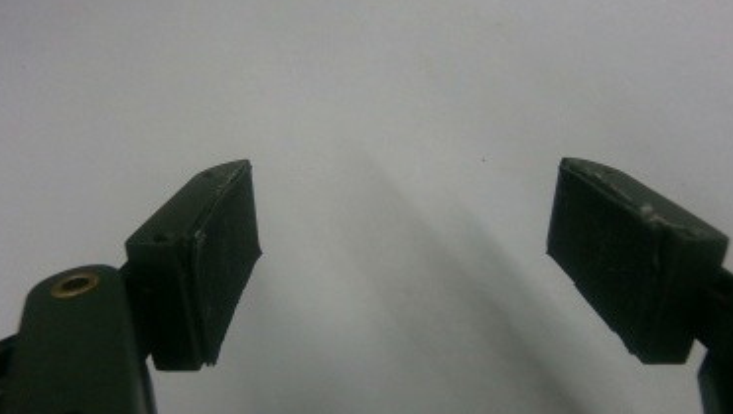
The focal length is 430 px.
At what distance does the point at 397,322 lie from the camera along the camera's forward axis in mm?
126

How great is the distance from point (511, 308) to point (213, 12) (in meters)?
0.175

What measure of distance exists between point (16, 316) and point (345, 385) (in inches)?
4.55

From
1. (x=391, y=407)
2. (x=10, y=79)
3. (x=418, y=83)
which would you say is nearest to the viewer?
(x=391, y=407)

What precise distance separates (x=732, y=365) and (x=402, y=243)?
0.085 metres

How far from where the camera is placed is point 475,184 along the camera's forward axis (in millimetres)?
140

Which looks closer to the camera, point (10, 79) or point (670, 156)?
point (670, 156)

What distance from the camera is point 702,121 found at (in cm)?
13.7

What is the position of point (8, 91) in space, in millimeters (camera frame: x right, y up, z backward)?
(-160, 52, -193)

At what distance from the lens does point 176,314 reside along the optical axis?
71 millimetres

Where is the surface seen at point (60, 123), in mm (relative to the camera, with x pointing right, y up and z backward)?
(-128, 35, -180)

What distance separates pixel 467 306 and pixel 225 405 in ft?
0.246

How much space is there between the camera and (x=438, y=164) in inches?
5.70

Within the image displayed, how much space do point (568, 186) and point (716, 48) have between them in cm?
11.1

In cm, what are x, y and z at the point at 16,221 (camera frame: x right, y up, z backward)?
(-13.2, -0.6, -16.3)

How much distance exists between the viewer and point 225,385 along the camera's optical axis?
126 millimetres

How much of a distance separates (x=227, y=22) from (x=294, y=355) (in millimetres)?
145

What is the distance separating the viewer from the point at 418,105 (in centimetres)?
15.6

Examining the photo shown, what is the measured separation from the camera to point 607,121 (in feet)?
0.466

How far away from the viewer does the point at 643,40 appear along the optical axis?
0.152 m

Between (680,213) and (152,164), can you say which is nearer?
(680,213)

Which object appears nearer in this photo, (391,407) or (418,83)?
(391,407)

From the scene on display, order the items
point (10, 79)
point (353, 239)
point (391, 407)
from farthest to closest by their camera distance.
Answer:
point (10, 79), point (353, 239), point (391, 407)
